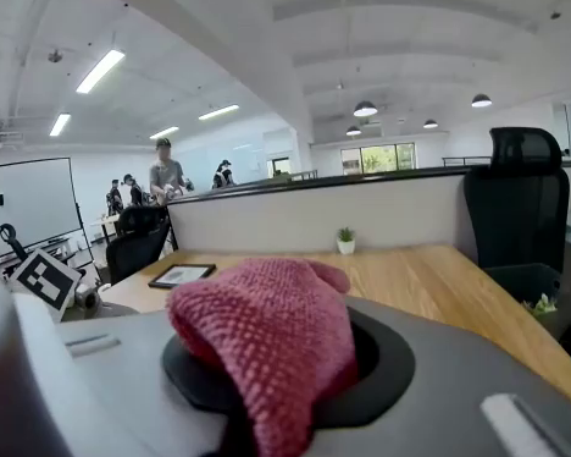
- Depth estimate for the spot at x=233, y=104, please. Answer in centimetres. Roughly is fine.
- Approx. 400 cm
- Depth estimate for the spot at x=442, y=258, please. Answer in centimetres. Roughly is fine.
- Approx. 47 cm
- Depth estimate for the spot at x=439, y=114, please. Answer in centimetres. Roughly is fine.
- Approx. 446 cm
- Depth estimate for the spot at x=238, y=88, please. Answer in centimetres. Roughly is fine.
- Approx. 412 cm
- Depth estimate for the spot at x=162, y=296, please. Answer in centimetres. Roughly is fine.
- Approx. 53 cm
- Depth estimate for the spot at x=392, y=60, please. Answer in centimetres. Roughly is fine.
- Approx. 289 cm
